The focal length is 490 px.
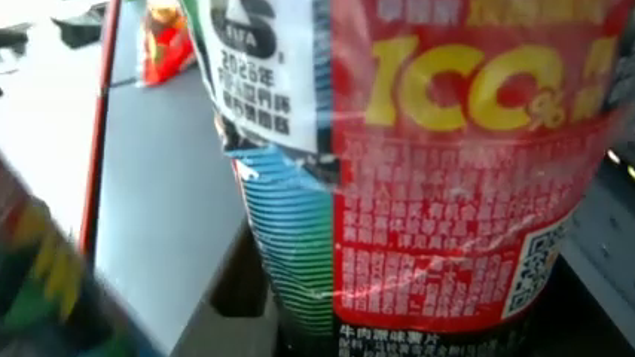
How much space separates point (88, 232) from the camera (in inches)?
14.13

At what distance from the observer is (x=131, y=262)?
1.075 ft

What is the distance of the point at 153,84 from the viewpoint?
0.501 metres

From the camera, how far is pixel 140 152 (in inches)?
16.43

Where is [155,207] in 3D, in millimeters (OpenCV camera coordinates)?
(-118, 21, 363)

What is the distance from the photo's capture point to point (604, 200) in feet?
0.826

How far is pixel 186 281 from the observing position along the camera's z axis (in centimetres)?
30.3

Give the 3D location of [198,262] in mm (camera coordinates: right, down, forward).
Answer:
(-75, 54, 312)

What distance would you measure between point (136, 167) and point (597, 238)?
33.7 centimetres

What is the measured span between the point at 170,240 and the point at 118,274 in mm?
39

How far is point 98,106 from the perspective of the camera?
0.493m

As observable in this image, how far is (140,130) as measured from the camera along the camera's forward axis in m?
0.442

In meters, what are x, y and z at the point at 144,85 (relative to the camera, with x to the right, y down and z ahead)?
(-0.174, -0.094, 0.503)

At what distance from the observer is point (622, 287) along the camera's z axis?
0.835 feet
